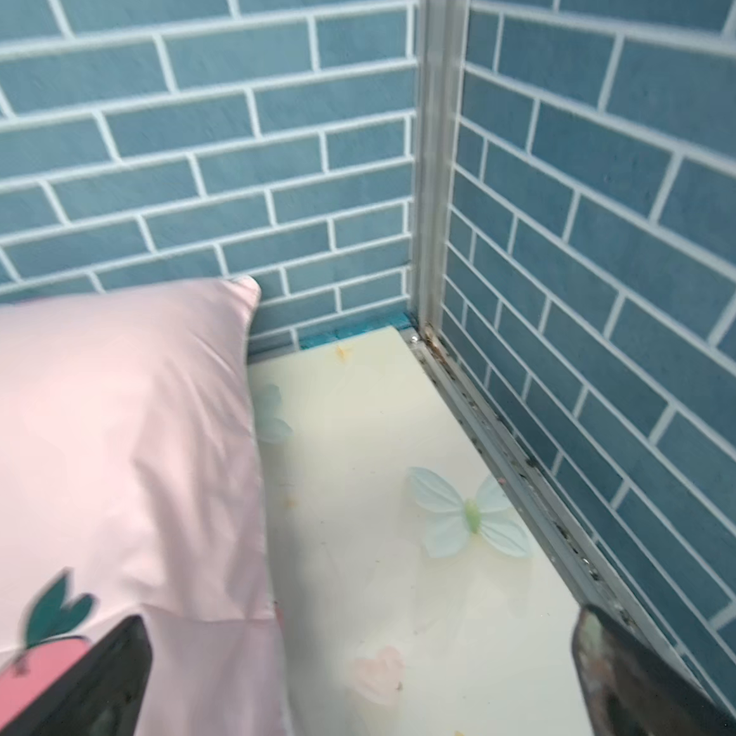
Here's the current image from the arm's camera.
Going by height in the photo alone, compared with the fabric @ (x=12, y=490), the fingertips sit lower.
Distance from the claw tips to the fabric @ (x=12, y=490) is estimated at 26.4cm.
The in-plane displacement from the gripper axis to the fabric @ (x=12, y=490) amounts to 20.6cm left and 8.5cm down.
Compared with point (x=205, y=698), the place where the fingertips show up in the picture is higher.
